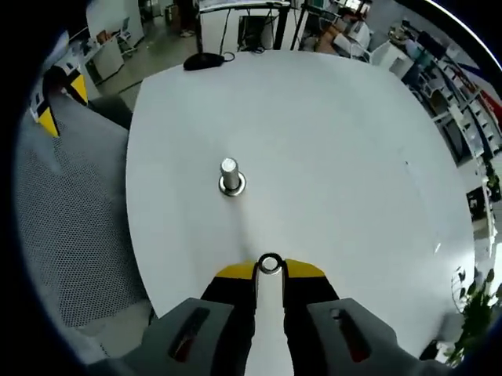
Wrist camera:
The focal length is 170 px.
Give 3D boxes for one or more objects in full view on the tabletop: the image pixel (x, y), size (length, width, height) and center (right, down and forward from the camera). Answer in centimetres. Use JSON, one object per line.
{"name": "silver metal bolt", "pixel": [232, 182], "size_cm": [3.4, 2.8, 6.8], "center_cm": [-2.3, -1.0, 20.2]}

